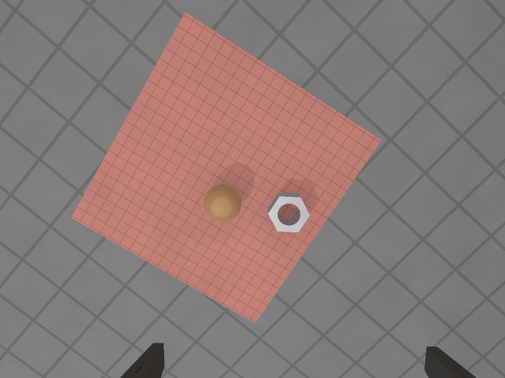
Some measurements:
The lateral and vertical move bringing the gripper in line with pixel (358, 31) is 3 in to the right and 7 in up.
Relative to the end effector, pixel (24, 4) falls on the left.
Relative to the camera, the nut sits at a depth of 17 in.
